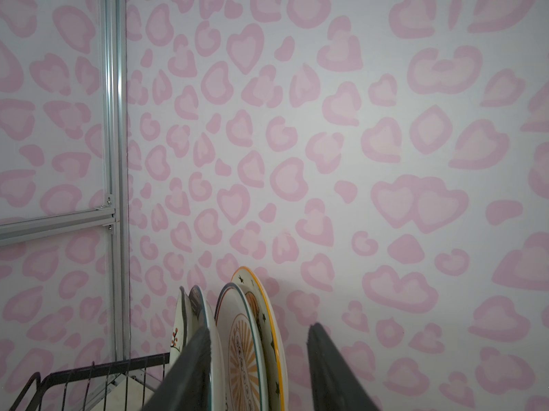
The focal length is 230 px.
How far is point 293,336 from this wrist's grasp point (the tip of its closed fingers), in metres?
0.395

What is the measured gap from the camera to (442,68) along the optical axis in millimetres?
334

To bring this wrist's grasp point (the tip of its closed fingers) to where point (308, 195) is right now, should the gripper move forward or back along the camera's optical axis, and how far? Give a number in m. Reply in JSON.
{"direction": "forward", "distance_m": 0.314}

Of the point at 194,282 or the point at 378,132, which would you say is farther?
the point at 194,282

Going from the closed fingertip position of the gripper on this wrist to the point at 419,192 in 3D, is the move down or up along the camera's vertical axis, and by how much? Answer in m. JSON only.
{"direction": "up", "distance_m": 0.068}

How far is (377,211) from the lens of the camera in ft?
1.237

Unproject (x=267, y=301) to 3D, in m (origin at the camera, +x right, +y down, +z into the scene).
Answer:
(-0.008, 0.088, 0.223)

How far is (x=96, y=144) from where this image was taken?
1.567ft

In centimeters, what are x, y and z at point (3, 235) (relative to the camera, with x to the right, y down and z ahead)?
(-43.5, 4.5, 33.5)

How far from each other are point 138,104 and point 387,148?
50.9cm

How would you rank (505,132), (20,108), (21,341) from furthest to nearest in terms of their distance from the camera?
1. (21,341)
2. (20,108)
3. (505,132)

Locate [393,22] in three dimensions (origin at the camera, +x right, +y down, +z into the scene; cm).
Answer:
(16.8, -24.5, 34.5)

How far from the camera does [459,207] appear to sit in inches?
13.56

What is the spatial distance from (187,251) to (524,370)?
22.40 inches

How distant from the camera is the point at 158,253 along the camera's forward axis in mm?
526

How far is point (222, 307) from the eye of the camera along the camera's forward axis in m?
0.336

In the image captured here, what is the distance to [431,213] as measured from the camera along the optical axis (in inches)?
13.99

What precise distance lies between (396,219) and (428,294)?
4.52 inches

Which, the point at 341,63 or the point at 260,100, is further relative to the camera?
the point at 260,100

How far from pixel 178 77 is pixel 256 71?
170mm

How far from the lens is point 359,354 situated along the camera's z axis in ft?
1.332

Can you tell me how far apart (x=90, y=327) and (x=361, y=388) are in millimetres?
695

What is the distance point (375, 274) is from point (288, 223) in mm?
161

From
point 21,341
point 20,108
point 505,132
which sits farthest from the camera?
point 21,341

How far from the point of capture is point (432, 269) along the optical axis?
361mm

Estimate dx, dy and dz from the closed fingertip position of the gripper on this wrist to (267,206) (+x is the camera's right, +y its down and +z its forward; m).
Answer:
(-0.007, -0.048, 0.340)

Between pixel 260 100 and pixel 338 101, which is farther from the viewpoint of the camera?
pixel 260 100
